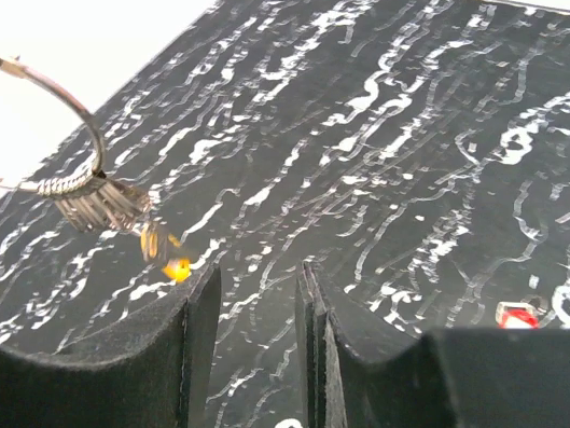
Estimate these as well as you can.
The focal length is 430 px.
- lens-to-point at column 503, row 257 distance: 13.2 inches
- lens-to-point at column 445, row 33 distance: 19.6 inches
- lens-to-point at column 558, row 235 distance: 13.0 inches
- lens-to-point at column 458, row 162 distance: 15.6 inches
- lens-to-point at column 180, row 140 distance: 22.0 inches
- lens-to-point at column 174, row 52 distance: 27.3 inches
